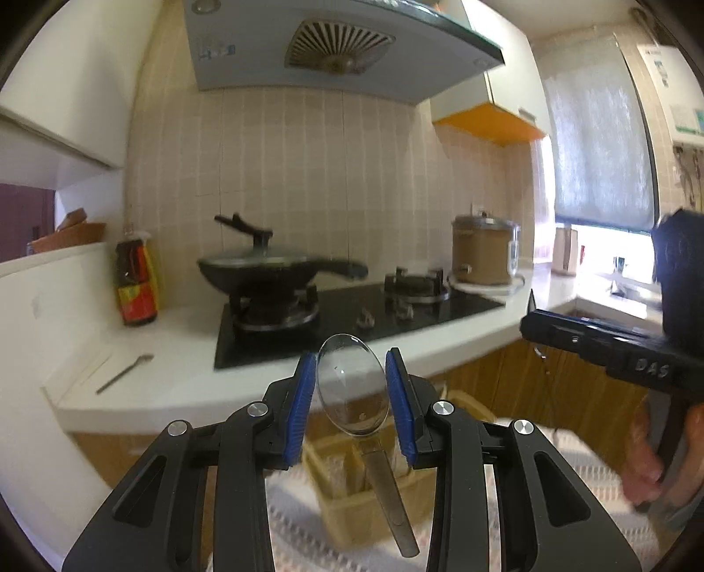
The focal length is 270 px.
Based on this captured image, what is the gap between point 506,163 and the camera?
1.22 meters

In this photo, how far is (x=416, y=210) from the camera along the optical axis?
107.5 centimetres

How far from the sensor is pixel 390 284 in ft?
2.56

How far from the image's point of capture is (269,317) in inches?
23.75

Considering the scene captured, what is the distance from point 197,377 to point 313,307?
358mm

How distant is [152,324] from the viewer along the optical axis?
60.3cm

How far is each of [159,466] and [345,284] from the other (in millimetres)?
943

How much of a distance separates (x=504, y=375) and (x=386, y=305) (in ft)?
1.26

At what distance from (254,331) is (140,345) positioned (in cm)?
29.2

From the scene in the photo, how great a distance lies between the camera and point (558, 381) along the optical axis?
809 mm

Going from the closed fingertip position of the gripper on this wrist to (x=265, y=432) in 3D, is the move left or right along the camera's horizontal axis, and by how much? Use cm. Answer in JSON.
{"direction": "left", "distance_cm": 2.6}

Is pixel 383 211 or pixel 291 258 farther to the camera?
pixel 383 211

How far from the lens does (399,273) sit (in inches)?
34.50

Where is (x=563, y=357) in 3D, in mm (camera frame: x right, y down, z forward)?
(817, 256, 787)

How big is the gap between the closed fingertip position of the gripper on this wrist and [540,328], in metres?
0.12

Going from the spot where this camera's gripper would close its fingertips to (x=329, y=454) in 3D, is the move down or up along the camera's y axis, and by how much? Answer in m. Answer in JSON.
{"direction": "down", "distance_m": 0.122}

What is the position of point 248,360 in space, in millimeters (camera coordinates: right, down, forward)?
(-181, 121, 440)

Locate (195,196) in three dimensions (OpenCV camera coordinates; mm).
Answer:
(-513, -313, 742)

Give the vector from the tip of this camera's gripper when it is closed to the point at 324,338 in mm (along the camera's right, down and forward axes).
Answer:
(-54, 58, 400)

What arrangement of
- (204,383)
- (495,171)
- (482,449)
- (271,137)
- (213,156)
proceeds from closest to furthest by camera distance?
1. (482,449)
2. (204,383)
3. (213,156)
4. (271,137)
5. (495,171)

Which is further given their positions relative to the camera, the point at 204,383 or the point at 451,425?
the point at 204,383

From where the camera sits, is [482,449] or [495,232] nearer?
[482,449]

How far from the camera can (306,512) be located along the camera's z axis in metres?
0.26

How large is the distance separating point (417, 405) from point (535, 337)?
11.0 centimetres

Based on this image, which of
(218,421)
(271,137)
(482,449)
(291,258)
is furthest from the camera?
(271,137)

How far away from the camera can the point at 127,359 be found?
1.337 ft

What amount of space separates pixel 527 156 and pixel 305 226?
1200 millimetres
